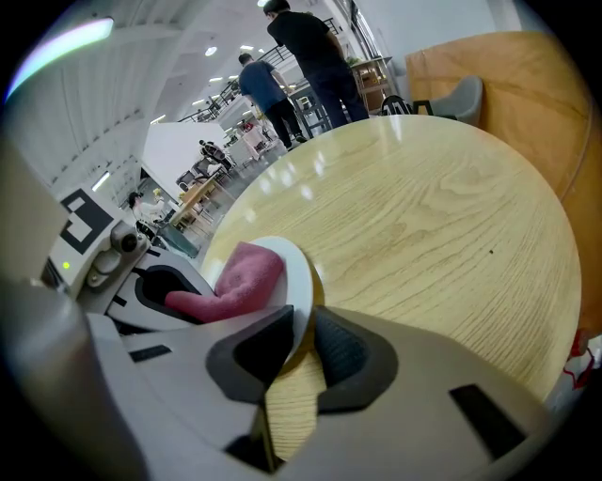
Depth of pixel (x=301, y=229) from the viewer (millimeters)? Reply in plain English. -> 175 millimetres.
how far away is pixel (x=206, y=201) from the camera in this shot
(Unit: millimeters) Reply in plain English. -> It's about 3223 millimetres away.
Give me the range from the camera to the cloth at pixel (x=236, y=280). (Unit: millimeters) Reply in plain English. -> Roughly 133 millimetres.
